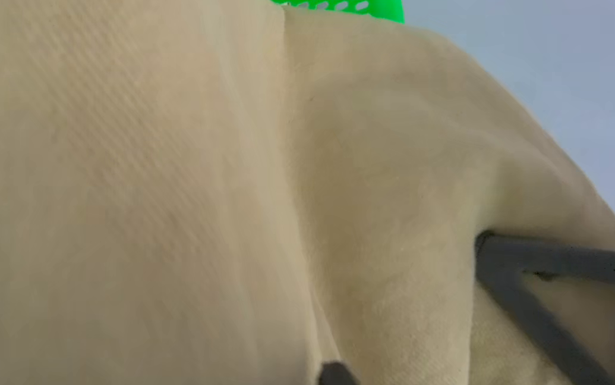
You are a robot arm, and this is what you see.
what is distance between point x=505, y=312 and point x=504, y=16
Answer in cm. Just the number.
27
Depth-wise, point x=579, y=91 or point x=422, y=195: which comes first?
point x=422, y=195
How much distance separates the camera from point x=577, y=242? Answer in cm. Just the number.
19
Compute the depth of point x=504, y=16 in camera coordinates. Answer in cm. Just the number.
35
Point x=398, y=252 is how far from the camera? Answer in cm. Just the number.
16
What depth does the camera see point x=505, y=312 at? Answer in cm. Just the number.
18
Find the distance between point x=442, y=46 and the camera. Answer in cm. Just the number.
21
